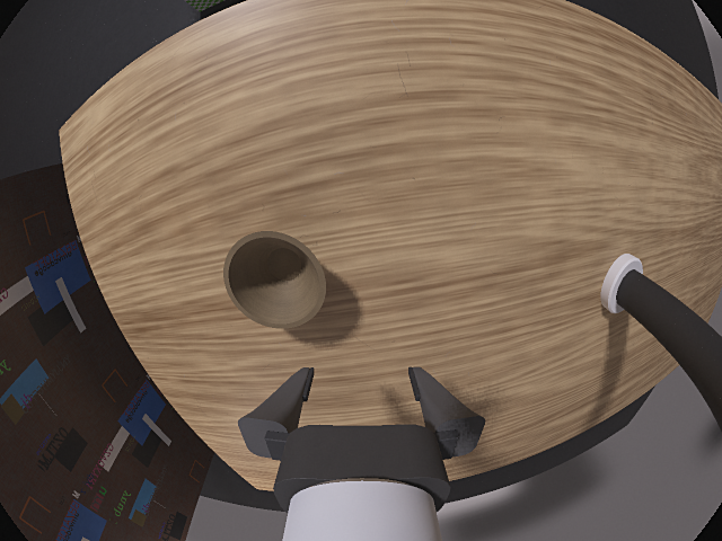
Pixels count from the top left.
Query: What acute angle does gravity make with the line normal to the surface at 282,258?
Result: 0 deg.
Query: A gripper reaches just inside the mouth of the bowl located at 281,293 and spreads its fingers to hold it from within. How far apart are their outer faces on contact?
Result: 3.1 in.
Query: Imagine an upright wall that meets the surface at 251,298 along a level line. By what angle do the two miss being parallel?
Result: 28 deg.
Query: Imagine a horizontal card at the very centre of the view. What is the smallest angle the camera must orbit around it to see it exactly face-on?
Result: 24 deg.
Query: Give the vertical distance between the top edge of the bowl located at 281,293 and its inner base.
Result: 1.6 in.
